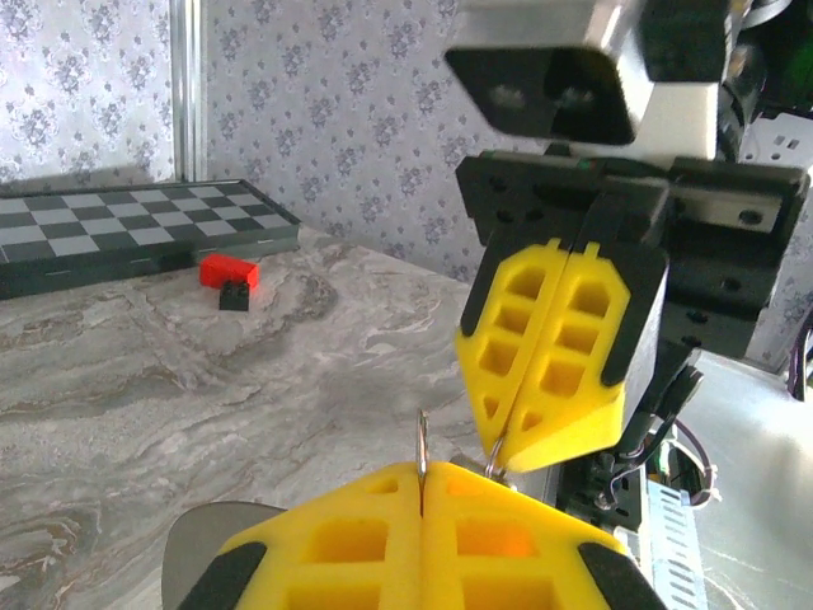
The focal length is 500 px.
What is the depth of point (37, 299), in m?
0.505
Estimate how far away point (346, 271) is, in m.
0.697
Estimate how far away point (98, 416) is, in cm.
39.8
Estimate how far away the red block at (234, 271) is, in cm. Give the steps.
Physical span ≈ 6.8 cm
Edge pixels: (200, 271), (258, 271)
Span in pixels = 258 − 200 = 58 px
Distance from the camera = focal length × physical span / span in pixels = 500 × 6.8 / 58 = 58.6 cm
